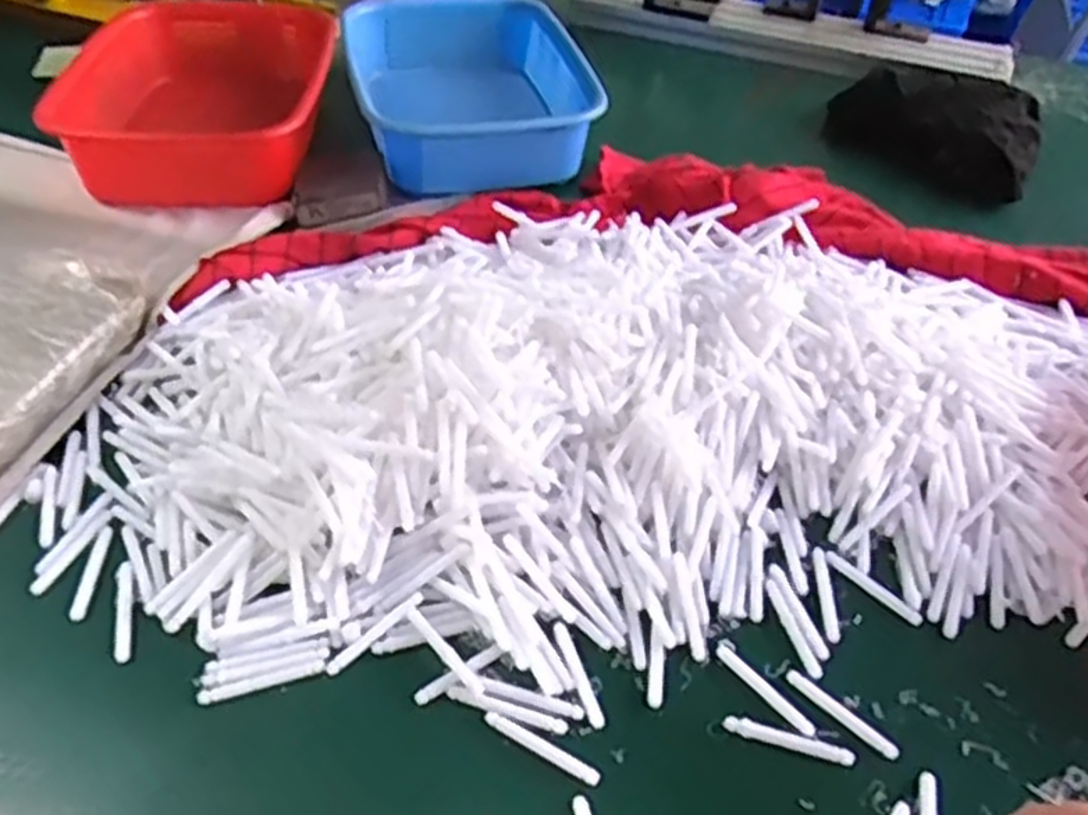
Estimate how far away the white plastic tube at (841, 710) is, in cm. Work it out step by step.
Endpoints: (786, 673), (898, 757)
Actual size: about 6.8 cm
Size in the image = sqrt((898 - 786)^2 + (757 - 673)^2) = 140 px
Focal length: about 940 px
Distance from the camera = focal length * actual size / size in the image = 940 * 6.8 / 140 = 45.7 cm
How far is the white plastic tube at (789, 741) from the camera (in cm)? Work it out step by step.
Endpoints: (722, 721), (855, 760)
Actual size: about 6.5 cm
Size in the image = sqrt((855 - 722)^2 + (760 - 721)^2) = 139 px
Distance from the camera = focal length * actual size / size in the image = 940 * 6.5 / 139 = 44.0 cm
